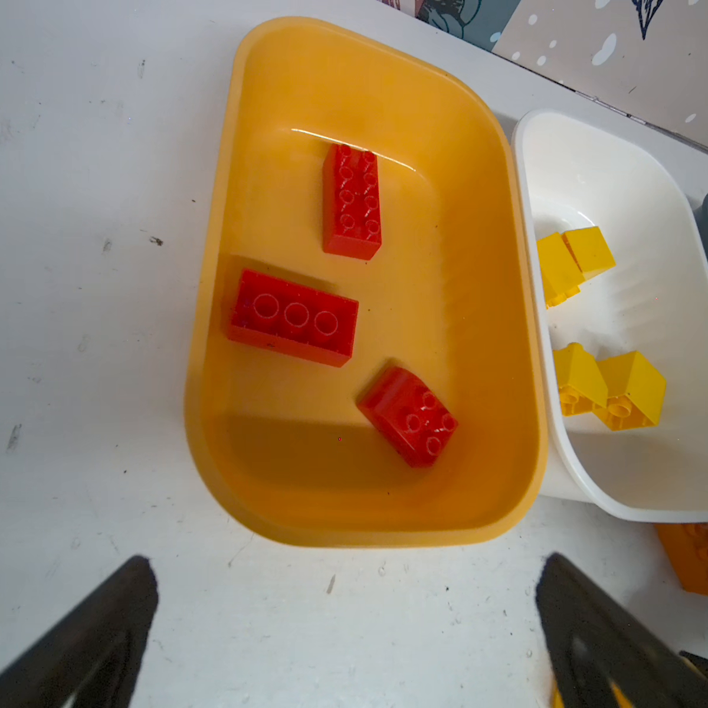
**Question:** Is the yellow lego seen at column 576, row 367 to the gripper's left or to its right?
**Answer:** The yellow lego seen at column 576, row 367? right.

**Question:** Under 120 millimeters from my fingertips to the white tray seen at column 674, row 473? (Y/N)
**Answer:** N

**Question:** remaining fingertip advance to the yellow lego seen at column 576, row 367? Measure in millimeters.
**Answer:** Close to 157 millimeters.

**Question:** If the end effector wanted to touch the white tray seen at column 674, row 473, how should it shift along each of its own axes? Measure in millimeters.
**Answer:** It's 226 millimeters right, 107 millimeters down and 142 millimeters forward.

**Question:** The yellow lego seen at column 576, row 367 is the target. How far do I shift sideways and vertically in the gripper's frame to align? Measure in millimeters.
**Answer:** Go 148 millimeters right and 37 millimeters down.

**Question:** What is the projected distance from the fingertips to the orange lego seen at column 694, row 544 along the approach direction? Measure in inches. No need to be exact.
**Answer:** Estimated 5 inches.

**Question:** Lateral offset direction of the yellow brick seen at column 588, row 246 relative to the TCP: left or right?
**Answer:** From what I can see, right.

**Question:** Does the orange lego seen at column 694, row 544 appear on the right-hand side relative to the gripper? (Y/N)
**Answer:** Y

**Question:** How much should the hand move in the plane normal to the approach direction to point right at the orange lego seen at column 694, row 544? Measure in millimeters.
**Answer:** Shift 237 millimeters right and 144 millimeters down.

